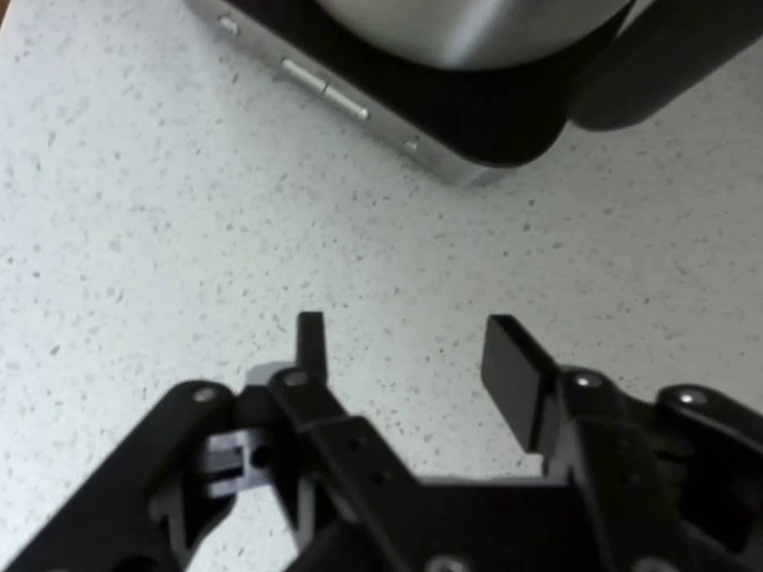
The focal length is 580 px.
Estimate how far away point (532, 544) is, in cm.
8.3
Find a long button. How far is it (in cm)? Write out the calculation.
Pixel: (331, 94)
Edges: (324, 89), (368, 117)
Size in the image = √((368 − 324)² + (117 − 89)²) = 52 px
Real size ≈ 2.1 cm
Depth = focal length × real size ÷ size in the image = 580 × 2.1 ÷ 52 = 23.4 cm
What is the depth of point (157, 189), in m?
0.244
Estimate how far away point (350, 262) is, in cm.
25.2
